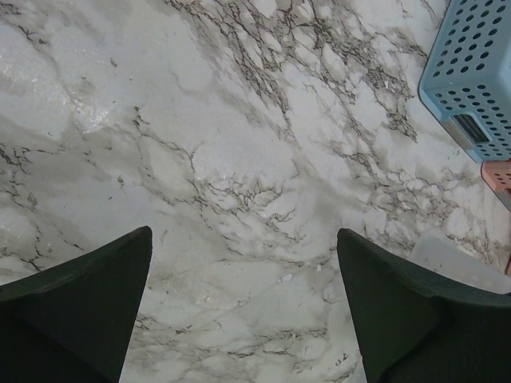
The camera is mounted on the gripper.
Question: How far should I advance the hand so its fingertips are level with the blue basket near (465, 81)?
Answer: Roughly 240 mm

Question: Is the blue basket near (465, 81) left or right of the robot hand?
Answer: Right

